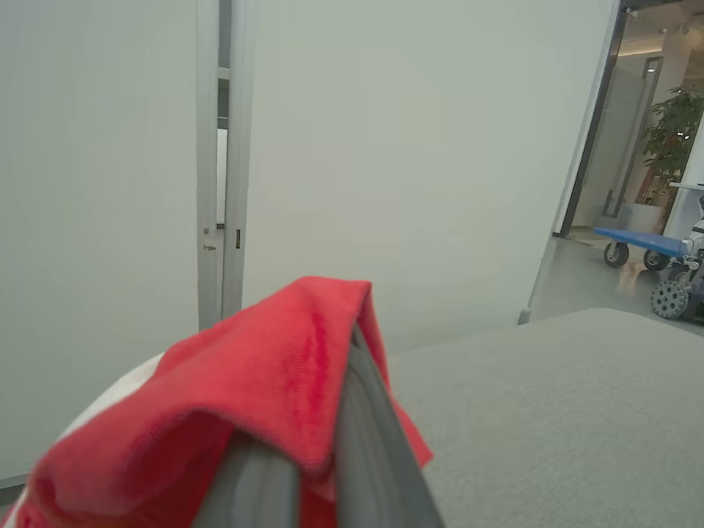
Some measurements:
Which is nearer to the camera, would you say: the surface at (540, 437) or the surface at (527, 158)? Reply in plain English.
Checking the surface at (540, 437) against the surface at (527, 158), the one with less depth is the surface at (540, 437).

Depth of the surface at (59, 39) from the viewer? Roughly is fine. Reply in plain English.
The surface at (59, 39) has a depth from the camera of 0.38 m.

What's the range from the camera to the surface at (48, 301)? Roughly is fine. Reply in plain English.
The image puts the surface at (48, 301) at a depth of 0.46 m.

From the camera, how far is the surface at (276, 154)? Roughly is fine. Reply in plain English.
The distance between the lens and the surface at (276, 154) is 0.58 m.

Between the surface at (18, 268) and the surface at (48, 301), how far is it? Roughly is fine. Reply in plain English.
The straight-line distance between the surface at (48, 301) and the surface at (18, 268) is 0.06 m.

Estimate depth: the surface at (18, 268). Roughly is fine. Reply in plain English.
The surface at (18, 268) is at a depth of 0.42 m.

